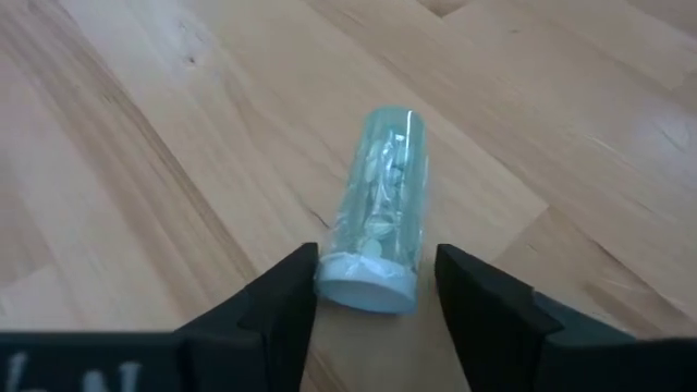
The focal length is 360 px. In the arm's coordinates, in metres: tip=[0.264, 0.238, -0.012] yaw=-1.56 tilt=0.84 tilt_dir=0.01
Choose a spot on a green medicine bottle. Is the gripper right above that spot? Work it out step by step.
Green medicine bottle: at (380, 207)
Going straight down, the gripper lands at: (383, 256)
Gap right in the picture ~ -0.001 m
Gap up in the picture ~ 0.009 m
Picture right, in the arm's axes = (cos(yaw), sin(yaw)) = (cos(-1.56), sin(-1.56)) = (0.011, -1.000)
Picture up, in the arm's axes = (-sin(yaw), cos(yaw)) = (1.000, 0.011)
Move = gap right * picture right + gap up * picture up = -0.001 * (0.011, -1.000) + 0.009 * (1.000, 0.011) = (0.009, 0.001) m
Target = tip + move = (0.264, 0.238) + (0.009, 0.001) = (0.273, 0.239) m
Length of the move = sqrt(0.009**2 + 0.001**2) = 0.009 m
Lined up (within 0.02 m)? 0.009 < 0.02, so yes
